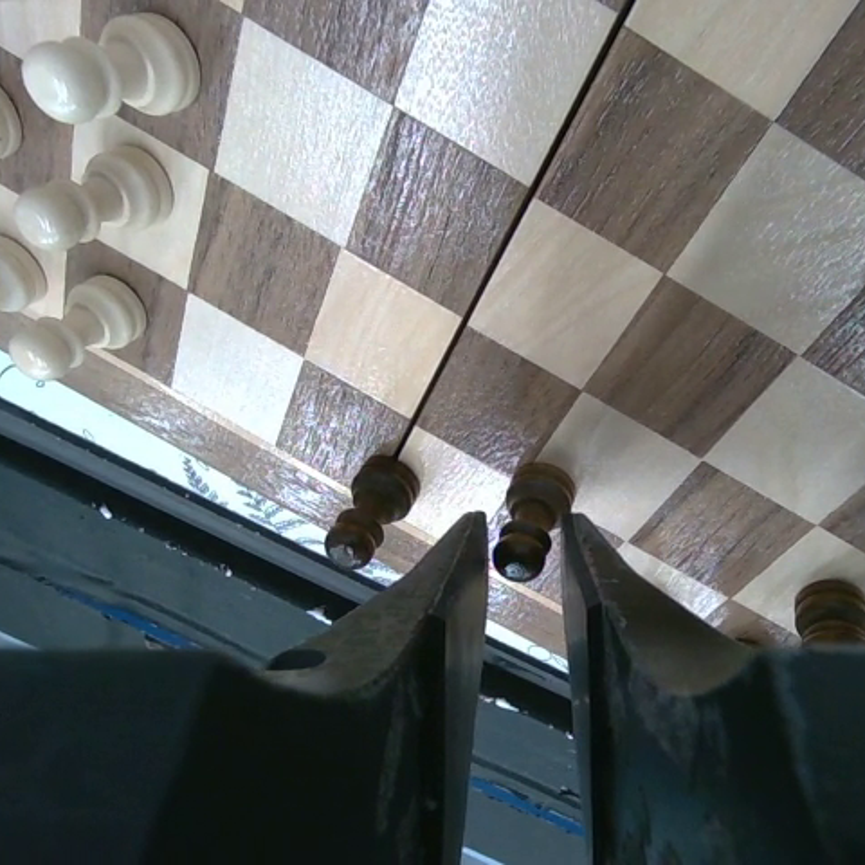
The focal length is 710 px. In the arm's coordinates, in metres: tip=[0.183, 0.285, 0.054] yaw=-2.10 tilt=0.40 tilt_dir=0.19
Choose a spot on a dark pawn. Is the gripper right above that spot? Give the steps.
Dark pawn: at (536, 505)
Spot straight below the gripper: (519, 532)
Offset right in the image ≈ 0.001 m
Offset up in the image ≈ 0.000 m
Image right, in the arm's axes = (cos(yaw), sin(yaw)) = (cos(-2.10), sin(-2.10)) = (-0.505, -0.863)
Image up, in the arm's axes = (-sin(yaw), cos(yaw)) = (0.863, -0.505)
Move = offset right · image right + offset up · image up = 0.001 · (-0.505, -0.863) + 0.000 · (0.863, -0.505) = (-0.001, -0.001) m
Goal = tip + move = (0.183, 0.285) + (-0.001, -0.001) = (0.182, 0.284) m
Length of the move = √((-0.001)² + (-0.001)²) = 0.001 m
Lined up (within 0.02 m)? 0.001 < 0.02, so yes
